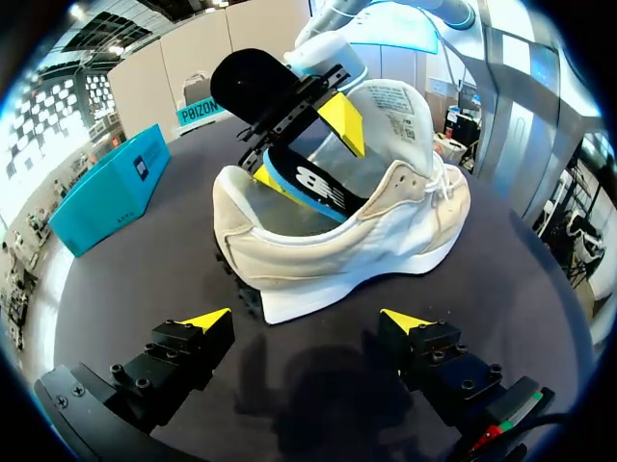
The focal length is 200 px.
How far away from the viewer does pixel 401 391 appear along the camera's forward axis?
111 millimetres

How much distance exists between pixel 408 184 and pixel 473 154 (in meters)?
2.603

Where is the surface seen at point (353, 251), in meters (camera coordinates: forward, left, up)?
(0.124, -0.029, -0.010)

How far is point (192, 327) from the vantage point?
7.3cm

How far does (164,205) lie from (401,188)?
1.319 feet

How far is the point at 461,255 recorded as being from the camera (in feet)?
0.611

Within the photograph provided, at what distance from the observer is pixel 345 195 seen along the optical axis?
140mm

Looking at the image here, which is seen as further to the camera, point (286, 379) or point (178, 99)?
point (178, 99)

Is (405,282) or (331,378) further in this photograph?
(405,282)

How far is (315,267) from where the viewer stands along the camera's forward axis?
0.125m

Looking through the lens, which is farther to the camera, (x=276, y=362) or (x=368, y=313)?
(x=368, y=313)

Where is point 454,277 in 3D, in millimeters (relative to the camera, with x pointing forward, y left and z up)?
(171, -155, -44)

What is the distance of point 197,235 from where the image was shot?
25.6cm

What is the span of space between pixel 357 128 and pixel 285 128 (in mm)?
91

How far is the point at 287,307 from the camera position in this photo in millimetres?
152

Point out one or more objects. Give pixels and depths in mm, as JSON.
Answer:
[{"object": "insole", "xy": [314, 189], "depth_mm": 121}, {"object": "shoe", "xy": [386, 232], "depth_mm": 125}]

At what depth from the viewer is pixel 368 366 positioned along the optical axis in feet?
0.432

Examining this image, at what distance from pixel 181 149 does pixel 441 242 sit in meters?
0.766
